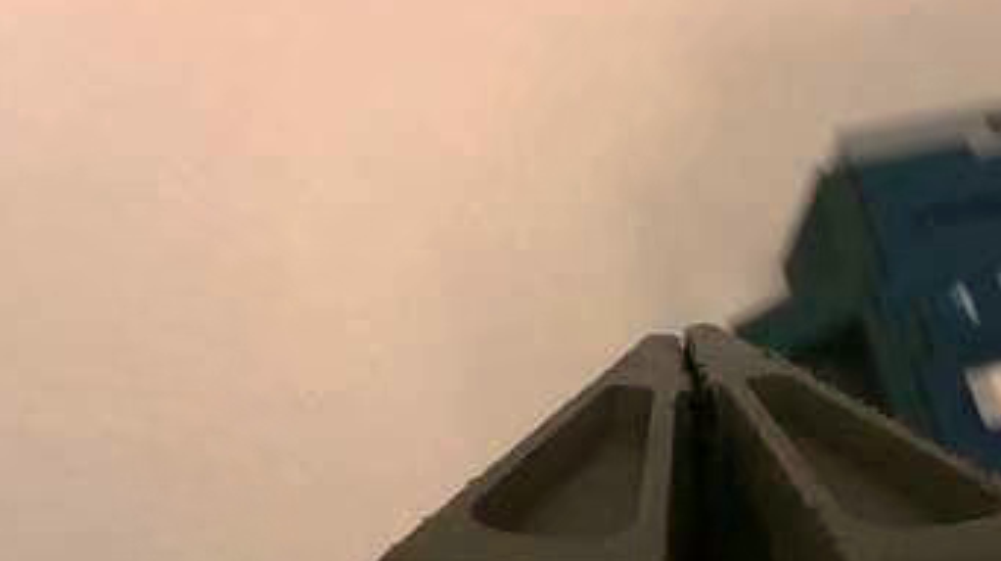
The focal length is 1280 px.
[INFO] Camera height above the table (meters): 0.427
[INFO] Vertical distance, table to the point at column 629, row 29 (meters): 0.000
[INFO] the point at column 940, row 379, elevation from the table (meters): 0.087
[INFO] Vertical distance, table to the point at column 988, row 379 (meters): 0.095
